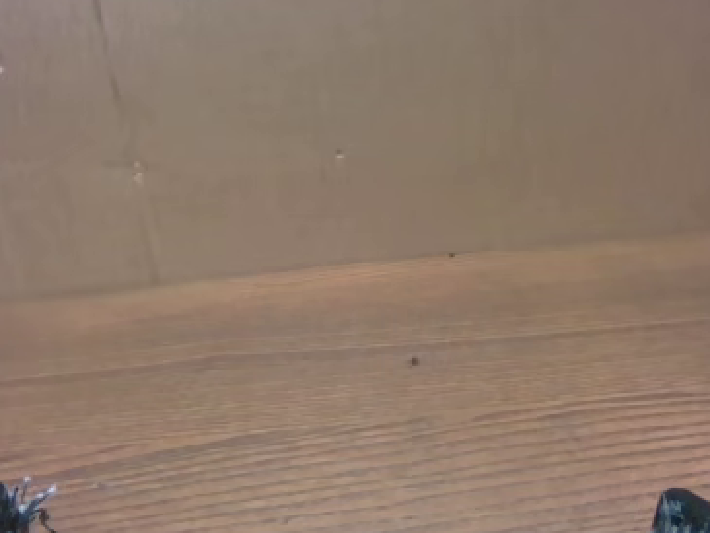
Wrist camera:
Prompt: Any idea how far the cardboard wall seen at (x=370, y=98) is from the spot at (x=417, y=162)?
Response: around 73 millimetres

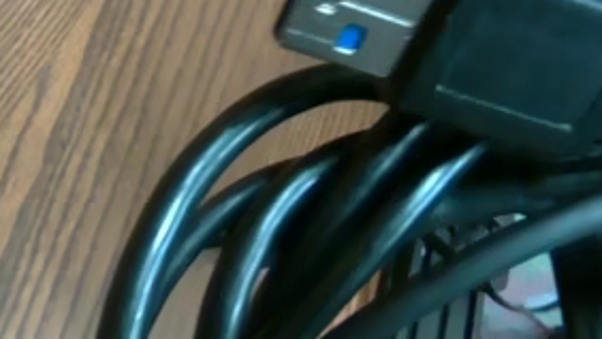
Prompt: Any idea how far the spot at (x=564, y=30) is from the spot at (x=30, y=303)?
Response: around 202 millimetres

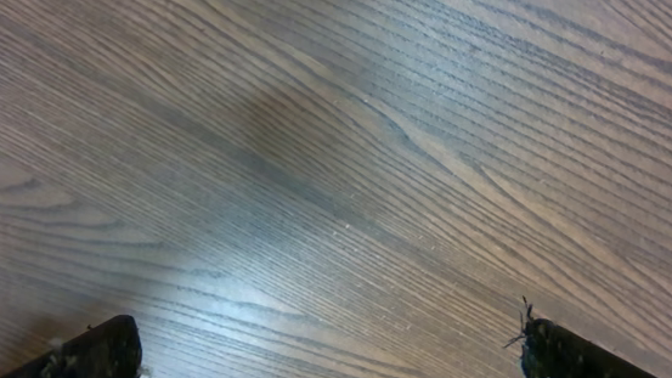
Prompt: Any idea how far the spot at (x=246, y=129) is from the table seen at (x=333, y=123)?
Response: around 58 millimetres

